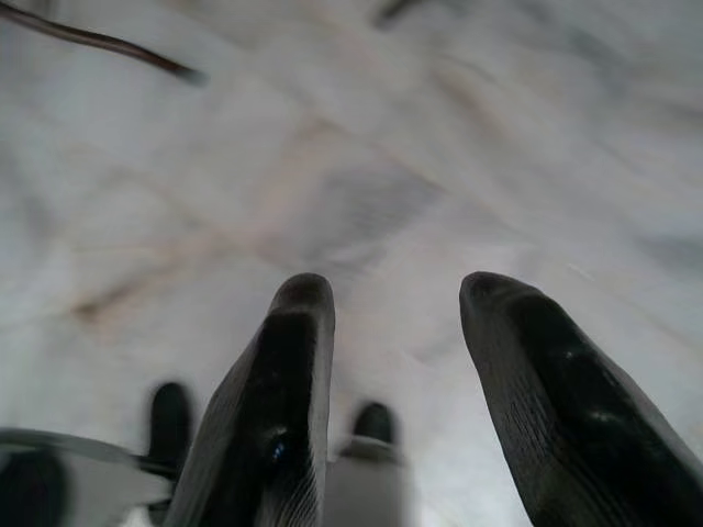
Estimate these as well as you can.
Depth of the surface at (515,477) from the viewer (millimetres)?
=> 78 millimetres.
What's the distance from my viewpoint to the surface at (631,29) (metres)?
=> 0.828 metres.
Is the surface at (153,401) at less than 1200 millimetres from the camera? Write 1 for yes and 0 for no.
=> 1
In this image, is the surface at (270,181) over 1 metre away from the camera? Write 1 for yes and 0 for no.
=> 0
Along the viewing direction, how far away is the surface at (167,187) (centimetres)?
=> 80.5 centimetres.
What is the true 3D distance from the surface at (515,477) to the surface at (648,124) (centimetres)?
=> 93.3 centimetres.
